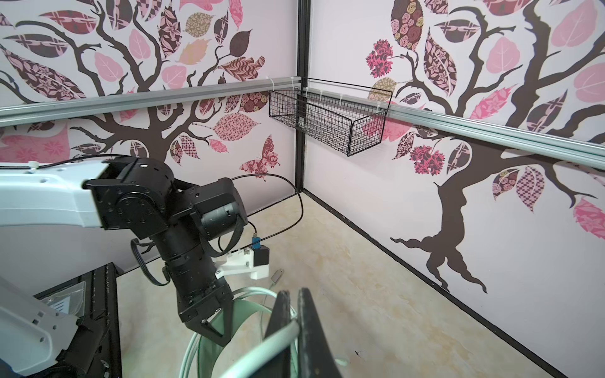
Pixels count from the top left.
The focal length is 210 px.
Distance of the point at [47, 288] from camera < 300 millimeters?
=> No.
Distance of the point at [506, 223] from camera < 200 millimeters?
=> No.
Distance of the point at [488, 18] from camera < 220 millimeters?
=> No.
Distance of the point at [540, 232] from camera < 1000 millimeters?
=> Yes.
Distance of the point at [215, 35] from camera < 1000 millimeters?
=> Yes.
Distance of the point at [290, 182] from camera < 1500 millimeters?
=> Yes.
